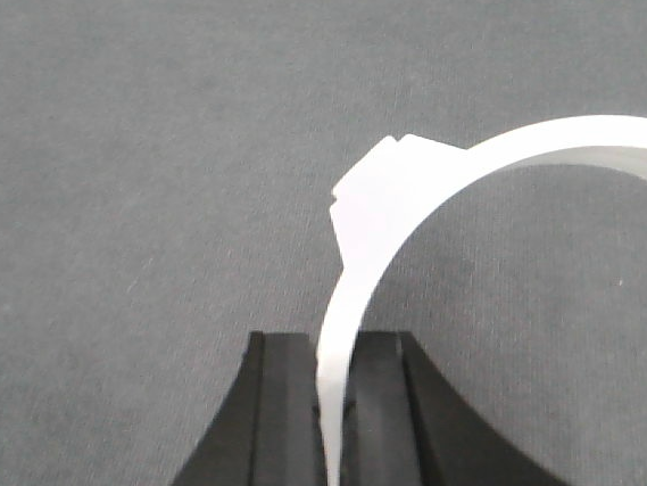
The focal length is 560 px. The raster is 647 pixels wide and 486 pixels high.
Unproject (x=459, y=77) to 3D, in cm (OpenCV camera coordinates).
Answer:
(10.0, -12.1, 40.9)

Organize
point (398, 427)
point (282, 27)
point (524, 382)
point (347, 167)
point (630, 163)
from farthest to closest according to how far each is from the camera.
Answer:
1. point (282, 27)
2. point (347, 167)
3. point (524, 382)
4. point (630, 163)
5. point (398, 427)

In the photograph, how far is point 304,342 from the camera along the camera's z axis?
0.114 m

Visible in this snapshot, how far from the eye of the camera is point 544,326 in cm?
32.1

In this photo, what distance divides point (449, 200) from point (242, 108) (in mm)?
170

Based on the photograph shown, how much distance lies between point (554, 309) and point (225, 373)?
0.633 feet

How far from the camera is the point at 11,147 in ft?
1.394

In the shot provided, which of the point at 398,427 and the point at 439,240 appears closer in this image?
the point at 398,427

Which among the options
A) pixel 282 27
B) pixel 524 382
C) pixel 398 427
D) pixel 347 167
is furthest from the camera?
pixel 282 27

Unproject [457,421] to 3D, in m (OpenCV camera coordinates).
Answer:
(0.020, 0.027, 0.086)

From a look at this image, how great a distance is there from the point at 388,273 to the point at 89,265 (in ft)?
0.639

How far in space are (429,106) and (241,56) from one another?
15.6cm

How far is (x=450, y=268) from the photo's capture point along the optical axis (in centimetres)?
34.4

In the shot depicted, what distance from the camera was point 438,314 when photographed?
13.08 inches

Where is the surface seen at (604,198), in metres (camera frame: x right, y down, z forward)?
(0.176, -0.028, 0.351)

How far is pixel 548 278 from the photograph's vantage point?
0.333 m

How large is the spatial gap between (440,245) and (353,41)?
18.9 centimetres

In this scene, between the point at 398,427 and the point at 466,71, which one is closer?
the point at 398,427

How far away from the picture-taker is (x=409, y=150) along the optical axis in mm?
145

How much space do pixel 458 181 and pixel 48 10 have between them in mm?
499

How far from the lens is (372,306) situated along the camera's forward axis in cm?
33.9

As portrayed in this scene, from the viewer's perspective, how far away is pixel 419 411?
0.294 feet

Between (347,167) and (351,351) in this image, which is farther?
(347,167)
